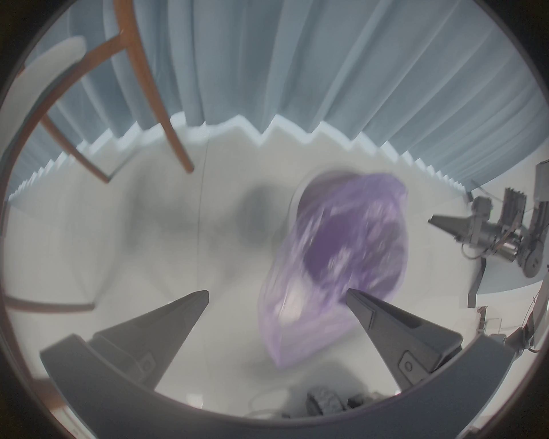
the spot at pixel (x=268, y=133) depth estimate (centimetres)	52.7
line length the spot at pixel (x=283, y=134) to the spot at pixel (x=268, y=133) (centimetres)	6.0
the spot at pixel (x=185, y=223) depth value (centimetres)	37.7
